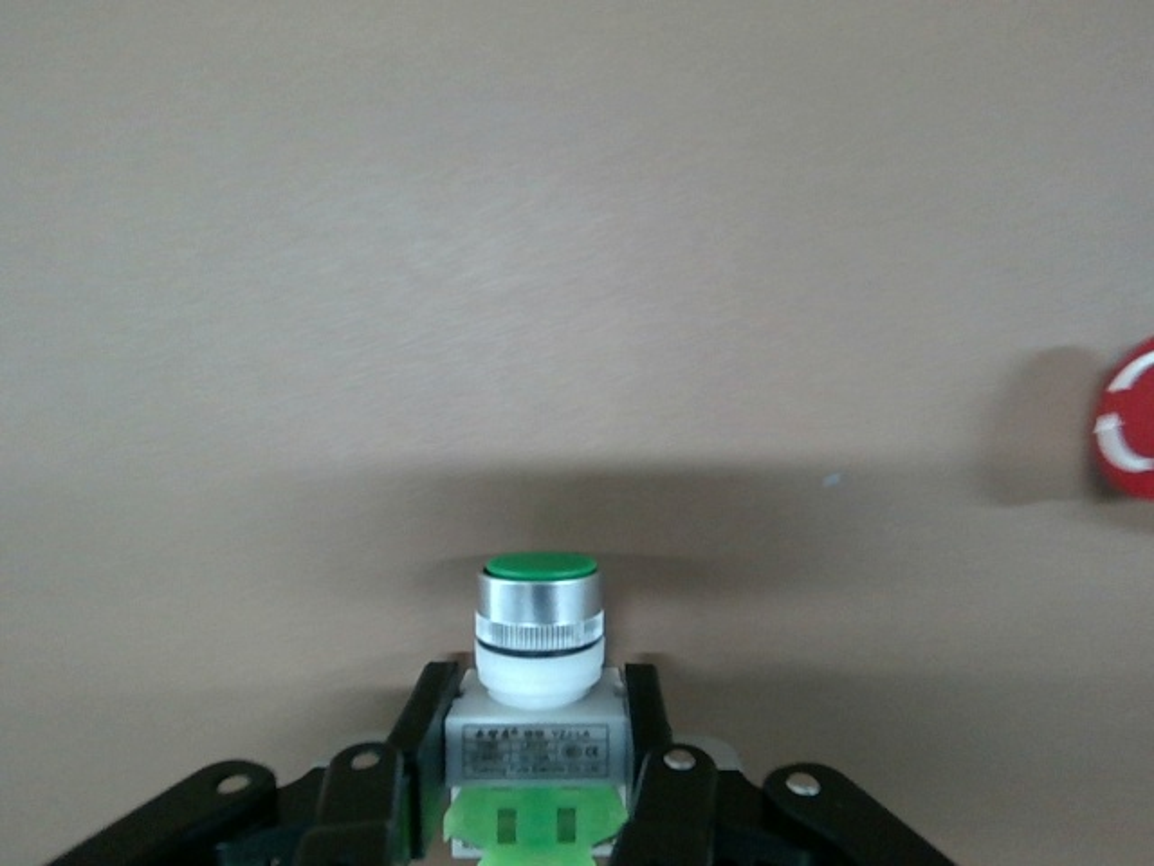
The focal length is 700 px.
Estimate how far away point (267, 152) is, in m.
0.16
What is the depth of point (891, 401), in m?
0.17
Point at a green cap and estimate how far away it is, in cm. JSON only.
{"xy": [541, 567], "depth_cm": 14.7}
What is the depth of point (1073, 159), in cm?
16.3
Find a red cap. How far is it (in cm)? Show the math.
Location: (1127, 421)
Opposite edges: (1121, 359), (1121, 495)
Size in the image = 495 - 359 = 136 px
Physical size ≈ 3.3 cm
Distance = focal length × physical size / size in the image = 700 × 3.3 / 136 = 17.0 cm
